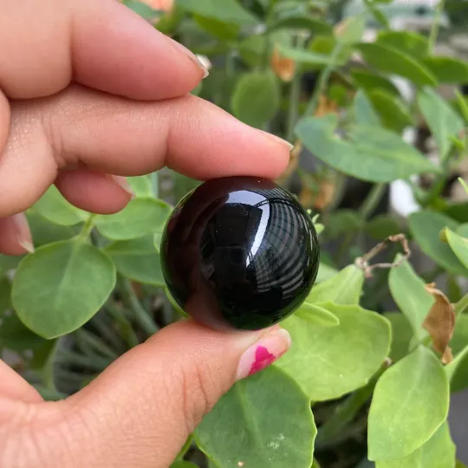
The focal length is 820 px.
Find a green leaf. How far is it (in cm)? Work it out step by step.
Location: (363, 151)
Opposite edges: (295, 132), (436, 170)
Apparent size = √((436 - 295)² + (170 - 132)²) = 146 px
Physical size ≈ 4.2 cm
Distance from the camera = focal length × physical size / apparent size = 820 × 4.2 / 146 = 23.6 cm
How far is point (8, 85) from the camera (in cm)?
19.6
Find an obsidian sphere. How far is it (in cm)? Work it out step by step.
Location: (240, 253)
Opposite edges: (160, 253), (318, 251)
Apparent size = √((318 - 160)² + (253 - 251)²) = 158 px
Physical size ≈ 3.1 cm
Distance from the camera = focal length × physical size / apparent size = 820 × 3.1 / 158 = 16.1 cm
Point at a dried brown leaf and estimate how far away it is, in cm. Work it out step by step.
Location: (440, 322)
Opposite edges: (434, 282), (445, 363)
Apparent size = √((445 - 434)² + (363 - 282)²) = 82 px
Physical size ≈ 1.8 cm
Distance from the camera = focal length × physical size / apparent size = 820 × 1.8 / 82 = 18.0 cm
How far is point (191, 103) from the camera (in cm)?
21.0
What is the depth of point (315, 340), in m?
0.18
